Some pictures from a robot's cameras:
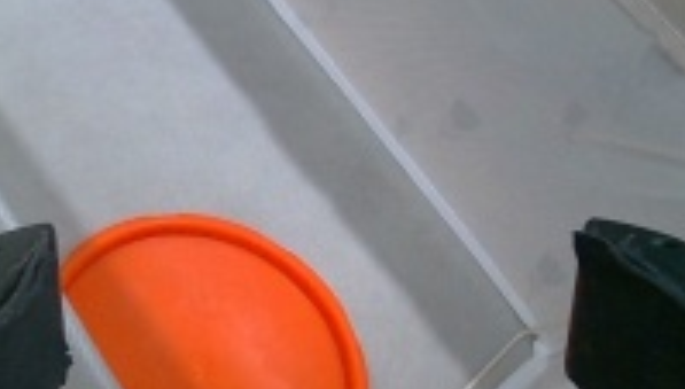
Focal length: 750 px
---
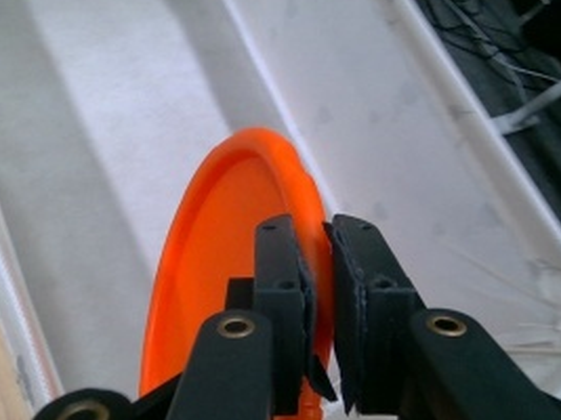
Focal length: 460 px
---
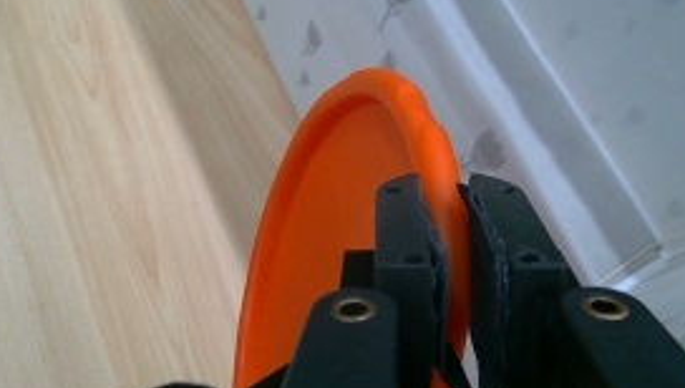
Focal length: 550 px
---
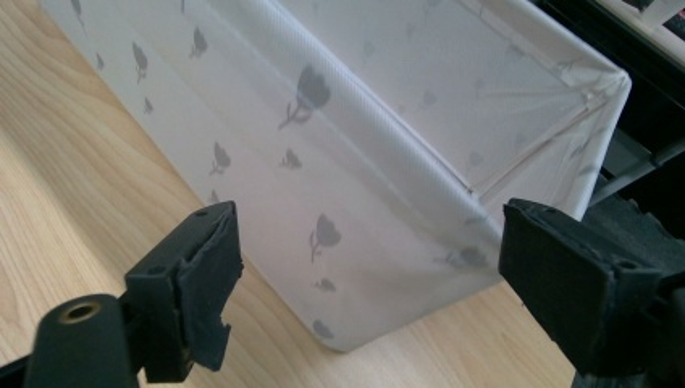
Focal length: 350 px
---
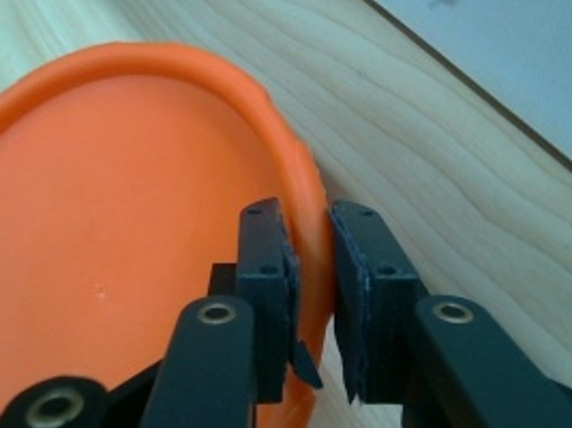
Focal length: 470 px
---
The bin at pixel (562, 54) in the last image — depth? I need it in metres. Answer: 0.130 metres
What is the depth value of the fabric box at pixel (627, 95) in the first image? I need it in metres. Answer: 0.339 metres
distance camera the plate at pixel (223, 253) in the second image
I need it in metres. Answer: 0.203 metres
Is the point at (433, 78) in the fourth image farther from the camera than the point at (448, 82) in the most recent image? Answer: Yes
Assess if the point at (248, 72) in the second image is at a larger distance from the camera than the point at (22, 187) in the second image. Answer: Yes
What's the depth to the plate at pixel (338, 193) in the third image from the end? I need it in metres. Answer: 0.206 metres
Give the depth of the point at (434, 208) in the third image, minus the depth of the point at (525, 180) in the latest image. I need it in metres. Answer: -0.045 metres
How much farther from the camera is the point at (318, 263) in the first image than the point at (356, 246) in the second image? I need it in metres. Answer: 0.290 metres
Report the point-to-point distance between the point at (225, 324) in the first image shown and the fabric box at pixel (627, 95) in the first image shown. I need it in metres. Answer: 0.206 metres
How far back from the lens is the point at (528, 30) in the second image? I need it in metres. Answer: 1.549 metres
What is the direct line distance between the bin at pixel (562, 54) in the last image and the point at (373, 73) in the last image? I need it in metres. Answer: 0.065 metres
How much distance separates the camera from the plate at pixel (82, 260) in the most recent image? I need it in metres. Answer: 0.139 metres
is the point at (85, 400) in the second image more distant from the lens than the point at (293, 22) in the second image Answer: No
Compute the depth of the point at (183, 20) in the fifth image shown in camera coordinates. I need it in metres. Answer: 0.197 metres
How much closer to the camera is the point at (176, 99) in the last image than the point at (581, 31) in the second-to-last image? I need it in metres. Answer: 0.758 metres
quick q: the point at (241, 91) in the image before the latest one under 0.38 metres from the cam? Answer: Yes
